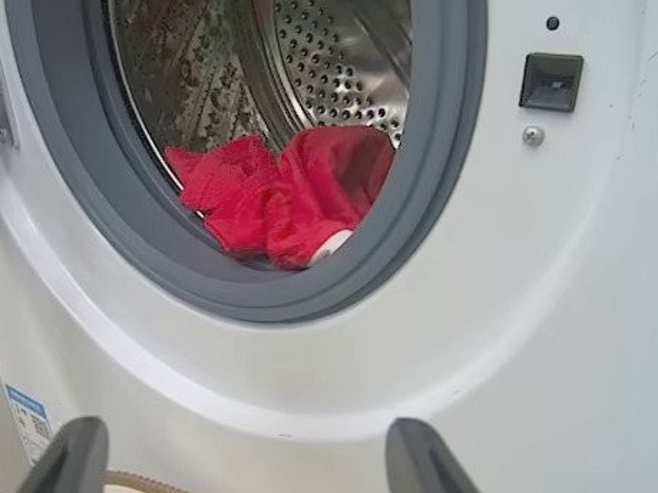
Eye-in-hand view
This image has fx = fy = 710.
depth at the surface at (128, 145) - 21 in
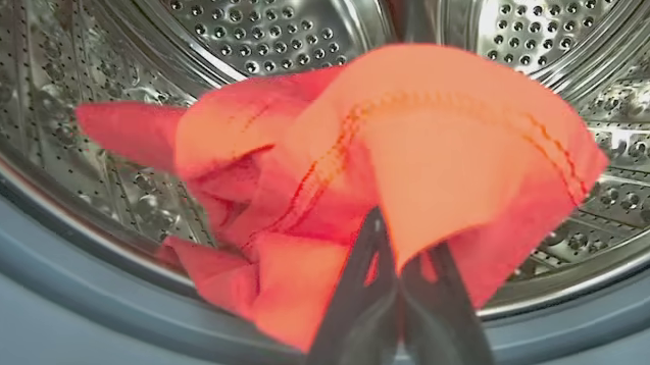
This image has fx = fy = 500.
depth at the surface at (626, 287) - 7 in
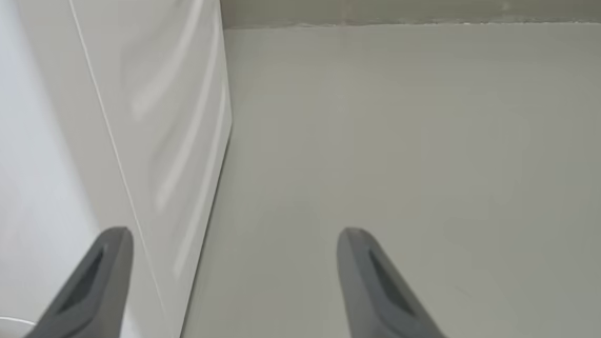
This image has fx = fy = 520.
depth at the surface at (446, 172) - 27 in
